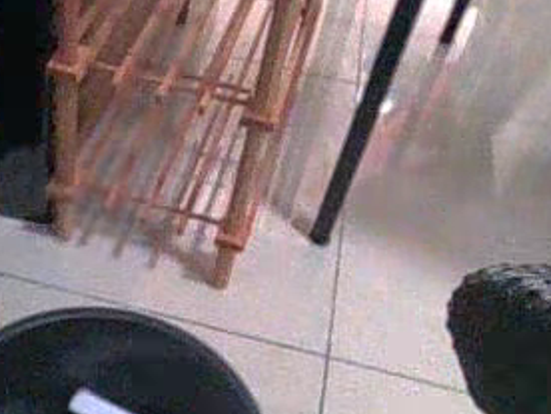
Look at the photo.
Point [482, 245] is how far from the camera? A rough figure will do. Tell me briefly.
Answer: Around 1086 millimetres.
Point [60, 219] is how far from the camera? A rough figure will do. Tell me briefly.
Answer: Around 927 millimetres.
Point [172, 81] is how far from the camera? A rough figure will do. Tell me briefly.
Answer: Around 797 millimetres.
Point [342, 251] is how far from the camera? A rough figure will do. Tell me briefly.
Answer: Around 1032 millimetres.
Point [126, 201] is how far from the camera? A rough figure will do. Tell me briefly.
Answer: Around 1010 millimetres.
